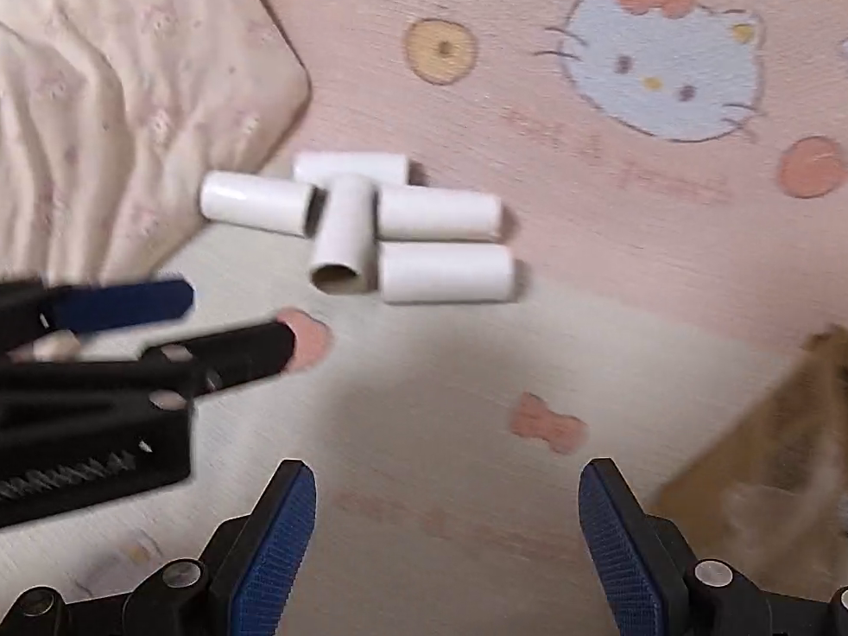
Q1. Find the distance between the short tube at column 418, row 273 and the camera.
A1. 39.2 centimetres.

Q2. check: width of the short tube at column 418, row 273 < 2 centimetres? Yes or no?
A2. No.

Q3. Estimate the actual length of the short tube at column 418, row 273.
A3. Around 10.1 centimetres long.

